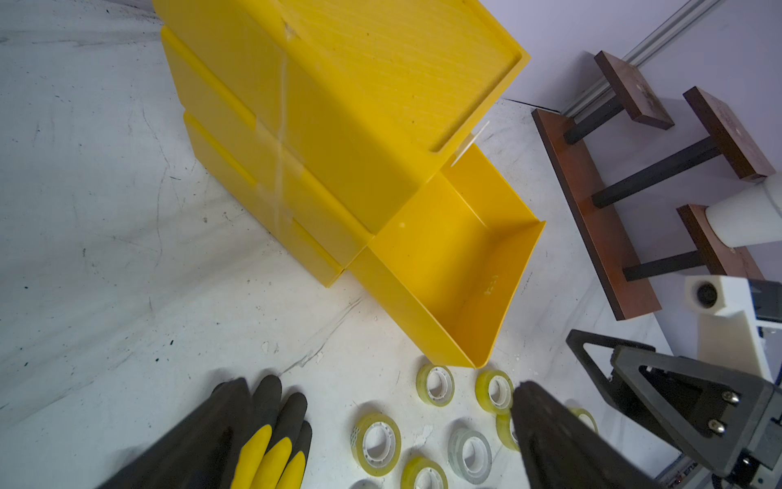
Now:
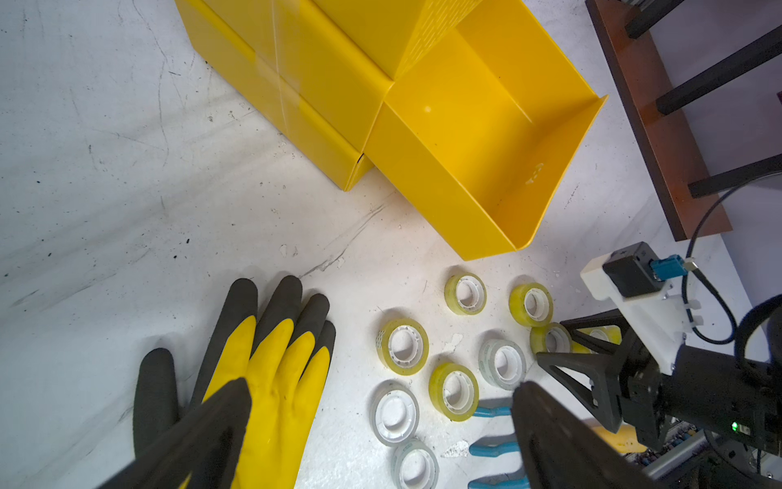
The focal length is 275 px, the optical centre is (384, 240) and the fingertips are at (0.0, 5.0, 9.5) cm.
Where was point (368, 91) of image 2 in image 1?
[355, 237]
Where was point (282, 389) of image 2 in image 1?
out of view
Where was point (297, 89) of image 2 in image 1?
[291, 215]
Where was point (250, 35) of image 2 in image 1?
[254, 172]
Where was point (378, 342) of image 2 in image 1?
[352, 440]
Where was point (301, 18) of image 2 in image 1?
[303, 182]
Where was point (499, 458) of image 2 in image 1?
out of view
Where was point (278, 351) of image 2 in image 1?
[254, 461]
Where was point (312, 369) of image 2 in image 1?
[287, 477]
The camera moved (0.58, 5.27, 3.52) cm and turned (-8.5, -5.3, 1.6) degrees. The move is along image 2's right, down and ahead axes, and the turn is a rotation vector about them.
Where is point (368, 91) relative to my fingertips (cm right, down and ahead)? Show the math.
Match in image 1: (355, 237)
Lens distortion: small, but non-square pixels can throw off triangulation
Depth by eye ~ 16.6 cm
Right of the camera ~ -1.0 cm
Down from the camera ~ -8.5 cm
Offset = (right, down, depth) - fingertips = (-1.0, -8.5, 16.6) - (0.0, 5.0, 9.5) = (-1.0, -13.5, 7.1) cm
Would closing now pinch that exact spot? no
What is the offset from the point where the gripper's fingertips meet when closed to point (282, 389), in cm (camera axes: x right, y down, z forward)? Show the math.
Match in image 1: out of view, so can't triangulate
Depth by eye ~ 21.6 cm
Right of the camera ~ -8.1 cm
Down from the camera ~ 10.9 cm
Offset = (right, down, depth) - fingertips = (-8.1, 10.9, 21.6) - (0.0, 5.0, 9.5) = (-8.1, 5.9, 12.1) cm
Would closing now pinch that exact spot? no
